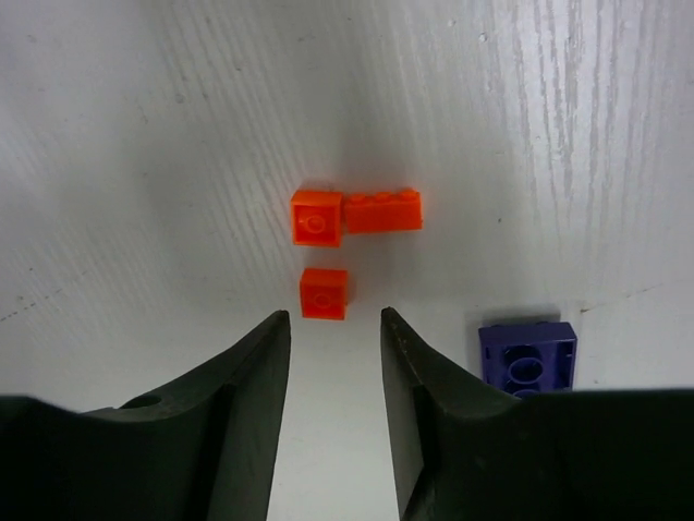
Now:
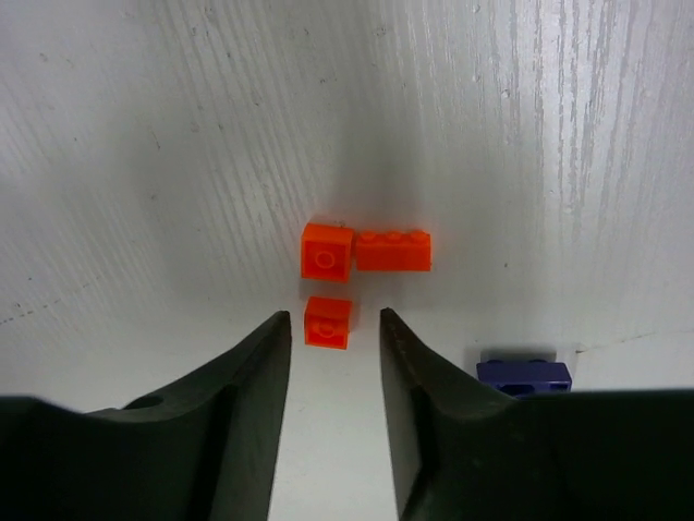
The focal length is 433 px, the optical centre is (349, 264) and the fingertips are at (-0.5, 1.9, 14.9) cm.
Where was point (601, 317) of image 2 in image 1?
[604, 271]
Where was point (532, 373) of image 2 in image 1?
[537, 334]
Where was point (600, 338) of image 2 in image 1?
[605, 294]
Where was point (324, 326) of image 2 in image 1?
[320, 296]
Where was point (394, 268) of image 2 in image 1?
[385, 229]
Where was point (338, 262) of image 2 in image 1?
[328, 225]
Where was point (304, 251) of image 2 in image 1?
[294, 216]
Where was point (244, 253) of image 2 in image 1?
[237, 226]
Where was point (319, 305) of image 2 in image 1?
[313, 275]
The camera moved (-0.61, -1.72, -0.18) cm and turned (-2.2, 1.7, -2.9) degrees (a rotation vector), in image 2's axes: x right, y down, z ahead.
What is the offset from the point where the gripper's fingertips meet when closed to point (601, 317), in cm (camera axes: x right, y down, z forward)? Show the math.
Match in image 1: (604, 271)
Lens distortion: small
With the camera's turn undone = (604, 271) rotated by (2.2, -1.7, 2.9) degrees = (587, 267)
Shift in y = 267 - 317 = -50 px
Pixels from centre = 267 - 264 = 3 px
Depth = (focal length × move down - pixels from centre × move ahead) / shift = (433 × (-1.72) - 3 × (-0.18)) / (-50) = (-744.76 - (-0.54)) / (-50) = -744.22 / (-50) = 14.9 cm
Right of the camera = (x - centre x) × depth / focal length = (601 - 349) × 14.9 / 433 = 8.7 cm
Down from the camera = (y - centre y) × depth / focal length = (317 - 264) × 14.9 / 433 = 1.8 cm
Offset = (right, down, depth) - fingertips = (8.7, 1.8, 14.9) - (-0.5, 1.9, 14.9) = (9.2, -0.1, 0.0) cm
Would closing now pinch that exact spot? no
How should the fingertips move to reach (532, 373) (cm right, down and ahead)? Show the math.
Match in image 1: (537, 334)
Lens distortion: small
With the camera's turn undone = (537, 334) rotated by (2.2, -1.7, 2.9) degrees = (518, 325)
Shift in y = 325 - 373 = -48 px
Pixels from centre = 325 - 264 = 61 px
Depth = (focal length × move down - pixels from centre × move ahead) / shift = (433 × (-1.72) - 61 × (-0.18)) / (-48) = (-744.76 - (-10.98)) / (-48) = -733.78 / (-48) = 15.3 cm
Right of the camera = (x - centre x) × depth / focal length = (532 - 349) × 15.3 / 433 = 6.5 cm
Down from the camera = (y - centre y) × depth / focal length = (373 - 264) × 15.3 / 433 = 3.9 cm
Offset = (right, down, depth) - fingertips = (6.5, 3.9, 15.3) - (-0.5, 1.9, 14.9) = (7.0, 2.0, 0.4) cm
Would closing now pinch that exact spot? no
